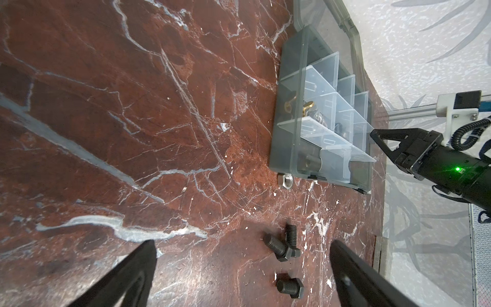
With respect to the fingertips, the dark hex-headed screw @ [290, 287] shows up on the right side of the frame.
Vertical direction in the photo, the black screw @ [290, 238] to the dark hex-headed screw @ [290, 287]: down.
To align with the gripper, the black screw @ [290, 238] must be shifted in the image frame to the left.
